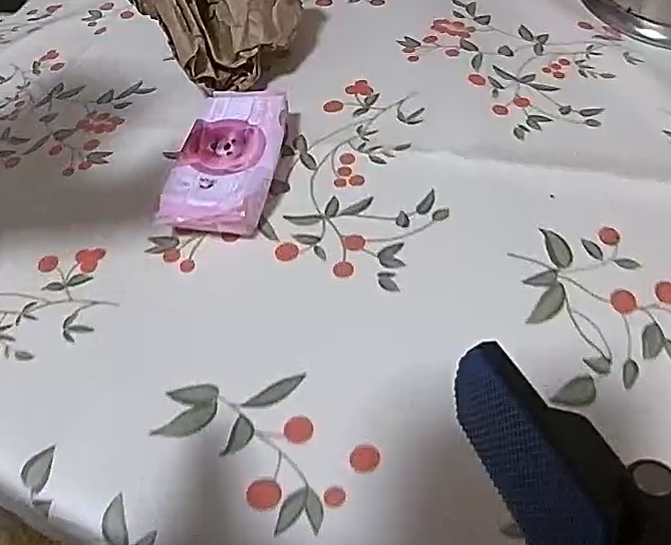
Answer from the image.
how far is it the point at <371, 487> to the point at <45, 247>
[centimetres] Write numbers in words.
Answer: nineteen centimetres
Say whether the point at <649, 389> sits closer to the lens than the point at <45, 247> does.
Answer: yes
What depth would a depth sensor at the camera report for the point at <624, 6>, in centimetres? Write numbers in words.
Answer: thirty-five centimetres
